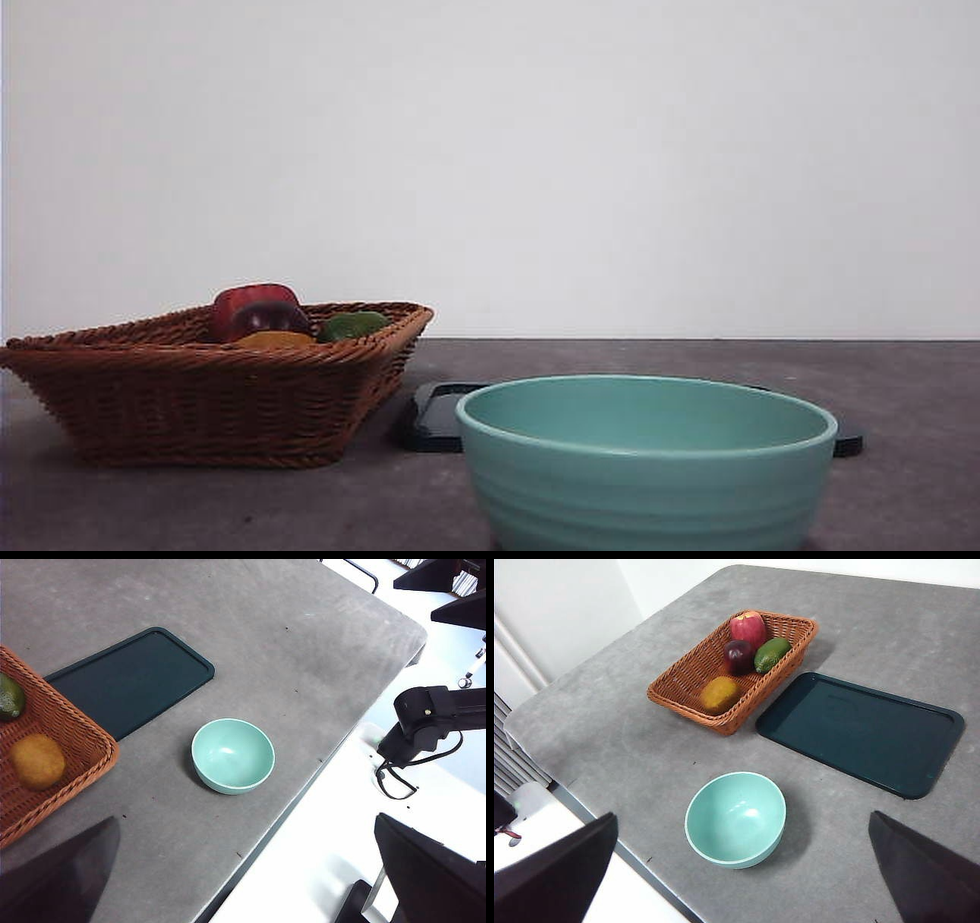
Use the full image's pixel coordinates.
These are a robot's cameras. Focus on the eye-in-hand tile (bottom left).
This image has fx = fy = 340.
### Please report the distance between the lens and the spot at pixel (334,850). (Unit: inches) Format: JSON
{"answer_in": 19.5}

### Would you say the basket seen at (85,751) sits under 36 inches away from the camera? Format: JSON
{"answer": true}

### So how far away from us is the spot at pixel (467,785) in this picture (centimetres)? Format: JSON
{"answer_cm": 62.7}

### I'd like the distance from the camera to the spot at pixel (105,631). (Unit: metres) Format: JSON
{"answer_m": 0.644}

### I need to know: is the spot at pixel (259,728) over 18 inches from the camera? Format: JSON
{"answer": true}

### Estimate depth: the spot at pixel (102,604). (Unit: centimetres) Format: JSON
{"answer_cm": 68.6}

